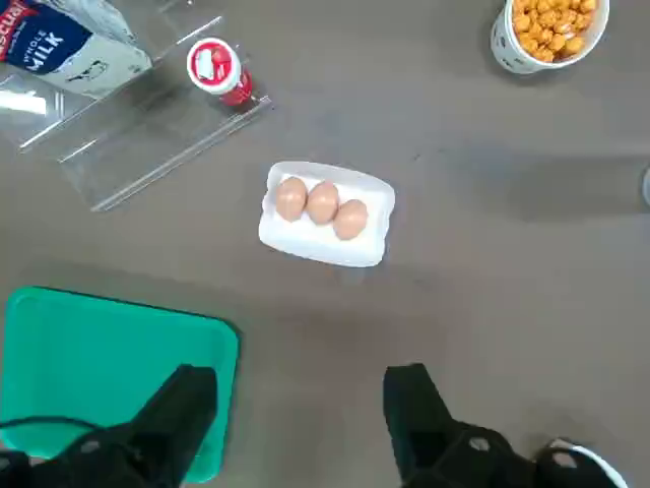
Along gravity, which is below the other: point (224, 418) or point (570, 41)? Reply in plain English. It's point (224, 418).
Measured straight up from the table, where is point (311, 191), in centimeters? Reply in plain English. It's 1.9 centimetres up.
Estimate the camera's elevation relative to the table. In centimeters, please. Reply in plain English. The camera is at 55.1 centimetres.
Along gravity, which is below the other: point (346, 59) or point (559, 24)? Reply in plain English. It's point (346, 59).
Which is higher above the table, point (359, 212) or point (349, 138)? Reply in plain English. It's point (359, 212).
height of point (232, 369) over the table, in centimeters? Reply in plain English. Its height is 1.6 centimetres.
